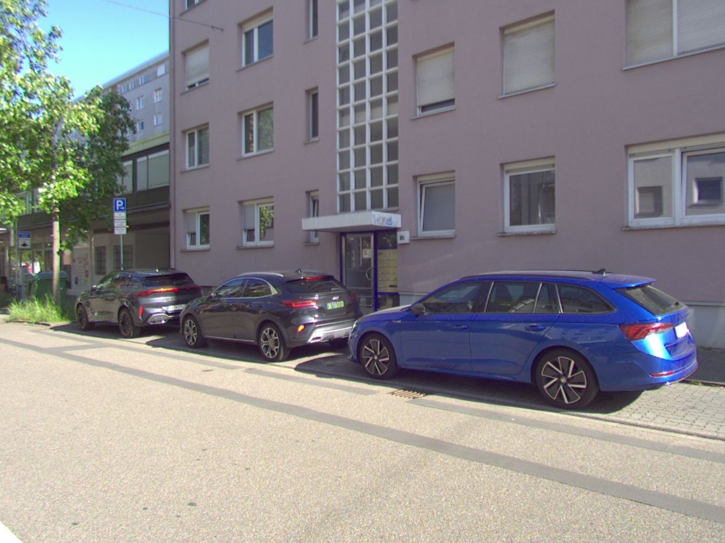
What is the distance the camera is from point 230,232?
1756 cm

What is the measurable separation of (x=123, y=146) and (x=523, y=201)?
14521 millimetres

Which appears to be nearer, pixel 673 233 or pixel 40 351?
pixel 673 233

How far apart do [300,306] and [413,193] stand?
4918 millimetres

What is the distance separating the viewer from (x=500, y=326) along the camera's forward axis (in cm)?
651

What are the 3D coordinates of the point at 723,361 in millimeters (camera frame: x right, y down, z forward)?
(5122, 1236, 7844)

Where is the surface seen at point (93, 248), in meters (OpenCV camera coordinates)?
(-14.32, -1.20, 29.38)

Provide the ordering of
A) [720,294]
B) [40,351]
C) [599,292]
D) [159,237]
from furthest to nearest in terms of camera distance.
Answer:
1. [159,237]
2. [40,351]
3. [720,294]
4. [599,292]

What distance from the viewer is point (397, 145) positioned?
1327 centimetres

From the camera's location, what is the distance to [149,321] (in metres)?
12.7

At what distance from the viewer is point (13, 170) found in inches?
735

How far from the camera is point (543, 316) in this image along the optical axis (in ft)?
20.4

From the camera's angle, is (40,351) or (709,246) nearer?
(709,246)

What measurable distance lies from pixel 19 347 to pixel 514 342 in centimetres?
1062

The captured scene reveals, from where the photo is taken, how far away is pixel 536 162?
10971 mm

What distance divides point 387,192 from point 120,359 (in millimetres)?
6984

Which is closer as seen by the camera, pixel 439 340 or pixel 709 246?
pixel 439 340

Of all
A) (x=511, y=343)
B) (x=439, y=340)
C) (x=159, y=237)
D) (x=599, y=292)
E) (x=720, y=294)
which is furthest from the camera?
(x=159, y=237)

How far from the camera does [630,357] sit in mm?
5566

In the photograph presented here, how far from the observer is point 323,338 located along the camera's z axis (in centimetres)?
928

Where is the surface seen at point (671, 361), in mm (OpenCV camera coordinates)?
(3059, 866, 5473)

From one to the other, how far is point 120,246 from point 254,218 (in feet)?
47.4

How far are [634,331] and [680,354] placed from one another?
0.66m
